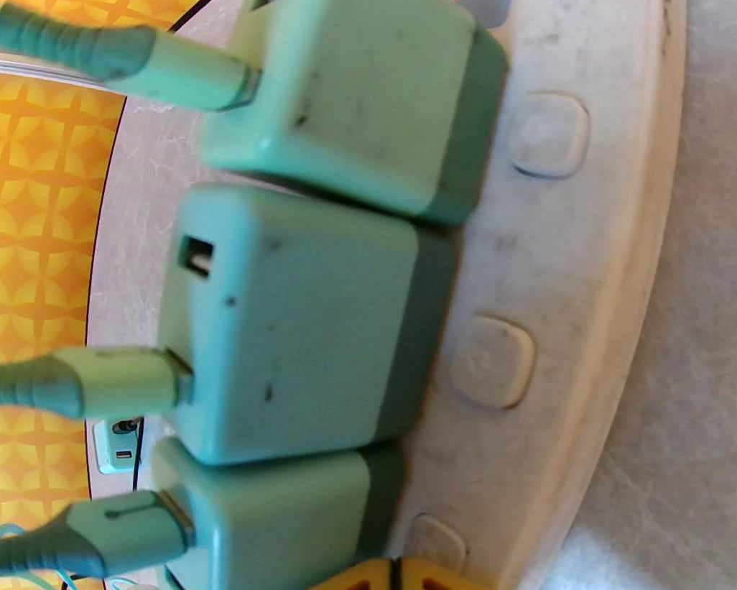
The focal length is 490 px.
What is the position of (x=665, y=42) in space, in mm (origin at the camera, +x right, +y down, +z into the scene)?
(54, -47, 65)

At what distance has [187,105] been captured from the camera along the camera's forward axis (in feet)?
0.189

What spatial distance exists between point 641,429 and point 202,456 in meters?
0.086

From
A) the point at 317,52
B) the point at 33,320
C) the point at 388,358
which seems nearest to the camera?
the point at 317,52

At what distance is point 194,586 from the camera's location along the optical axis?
0.217ft

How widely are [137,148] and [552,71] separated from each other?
1.251ft

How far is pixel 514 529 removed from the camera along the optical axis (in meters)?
0.075

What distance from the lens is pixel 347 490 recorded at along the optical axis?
0.076 m

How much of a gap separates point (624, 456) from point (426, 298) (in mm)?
58

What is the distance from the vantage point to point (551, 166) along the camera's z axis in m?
0.075

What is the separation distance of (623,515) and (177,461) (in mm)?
91

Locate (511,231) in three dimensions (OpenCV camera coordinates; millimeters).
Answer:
(24, -11, 80)

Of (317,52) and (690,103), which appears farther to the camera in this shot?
(690,103)

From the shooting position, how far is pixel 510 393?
77mm

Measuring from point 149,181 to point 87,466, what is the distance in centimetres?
39.0

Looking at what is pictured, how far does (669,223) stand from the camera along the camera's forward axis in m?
0.087

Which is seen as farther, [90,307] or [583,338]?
[90,307]

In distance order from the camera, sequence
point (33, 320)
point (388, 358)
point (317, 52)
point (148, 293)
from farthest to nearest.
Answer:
point (33, 320) → point (148, 293) → point (388, 358) → point (317, 52)

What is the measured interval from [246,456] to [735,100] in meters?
0.120

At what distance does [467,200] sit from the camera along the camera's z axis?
0.267 ft

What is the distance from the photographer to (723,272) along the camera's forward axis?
78mm

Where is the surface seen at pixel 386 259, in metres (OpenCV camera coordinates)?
(0.003, -0.005, 0.073)

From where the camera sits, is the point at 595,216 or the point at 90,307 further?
the point at 90,307
